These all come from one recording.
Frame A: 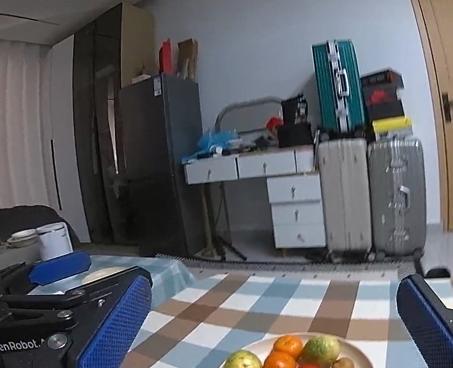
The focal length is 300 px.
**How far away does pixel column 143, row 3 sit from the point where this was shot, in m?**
2.77 m

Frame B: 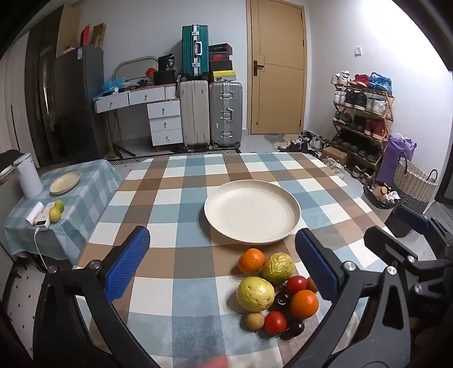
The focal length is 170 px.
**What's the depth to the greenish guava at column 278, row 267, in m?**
0.21 m

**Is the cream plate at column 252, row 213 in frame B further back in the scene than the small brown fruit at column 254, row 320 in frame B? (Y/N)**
Y

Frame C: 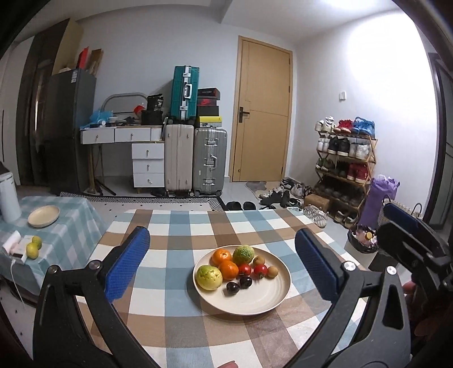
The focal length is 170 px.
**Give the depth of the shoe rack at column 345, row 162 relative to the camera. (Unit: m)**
1.53 m

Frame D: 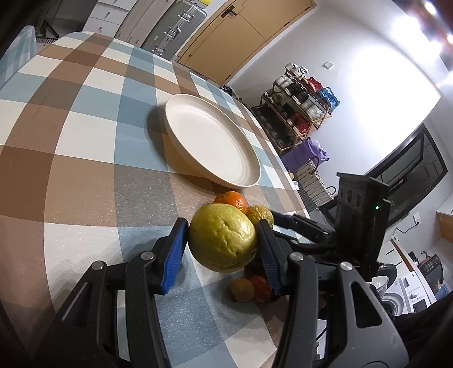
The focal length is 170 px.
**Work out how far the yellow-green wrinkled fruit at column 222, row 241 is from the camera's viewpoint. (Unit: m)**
0.10 m

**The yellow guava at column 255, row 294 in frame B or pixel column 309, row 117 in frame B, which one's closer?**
The yellow guava at column 255, row 294 in frame B

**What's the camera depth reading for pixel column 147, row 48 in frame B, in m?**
1.73 m

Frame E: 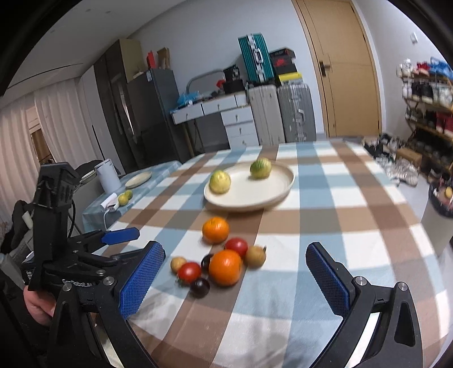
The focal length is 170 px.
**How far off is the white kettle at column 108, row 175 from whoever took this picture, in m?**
0.91 m

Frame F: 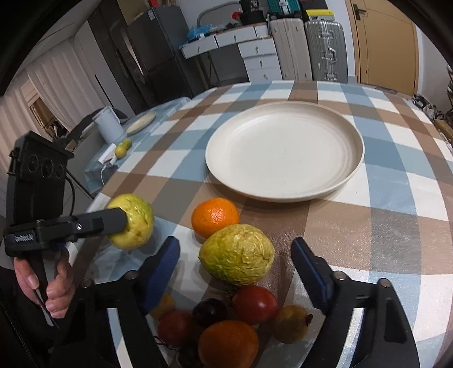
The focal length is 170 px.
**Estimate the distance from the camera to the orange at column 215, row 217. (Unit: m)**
0.13 m

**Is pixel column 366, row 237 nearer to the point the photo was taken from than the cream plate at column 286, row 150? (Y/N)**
Y

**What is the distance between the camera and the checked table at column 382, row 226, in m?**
0.11 m

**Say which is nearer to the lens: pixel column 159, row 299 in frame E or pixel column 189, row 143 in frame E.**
Pixel column 159, row 299 in frame E

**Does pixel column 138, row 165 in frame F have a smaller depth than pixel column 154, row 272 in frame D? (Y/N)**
N

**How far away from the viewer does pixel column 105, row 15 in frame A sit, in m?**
2.53 m

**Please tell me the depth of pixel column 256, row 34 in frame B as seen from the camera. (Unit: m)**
1.87 m

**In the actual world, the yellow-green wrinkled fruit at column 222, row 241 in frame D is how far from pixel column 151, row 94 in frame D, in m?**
0.29 m

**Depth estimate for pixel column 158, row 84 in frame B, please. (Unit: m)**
1.66 m

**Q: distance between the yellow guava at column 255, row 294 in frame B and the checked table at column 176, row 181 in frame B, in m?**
0.40 m

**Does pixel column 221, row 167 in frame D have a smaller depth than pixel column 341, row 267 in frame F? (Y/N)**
N

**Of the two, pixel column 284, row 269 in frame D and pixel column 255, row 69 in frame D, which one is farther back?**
Pixel column 255, row 69 in frame D

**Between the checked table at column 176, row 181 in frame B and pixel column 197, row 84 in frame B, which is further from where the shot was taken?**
Pixel column 197, row 84 in frame B

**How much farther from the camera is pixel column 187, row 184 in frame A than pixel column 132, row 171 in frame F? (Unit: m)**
1.95 m

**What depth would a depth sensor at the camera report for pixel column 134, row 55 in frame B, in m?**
1.74 m

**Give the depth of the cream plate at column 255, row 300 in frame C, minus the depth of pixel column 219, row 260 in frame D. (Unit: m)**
0.19 m

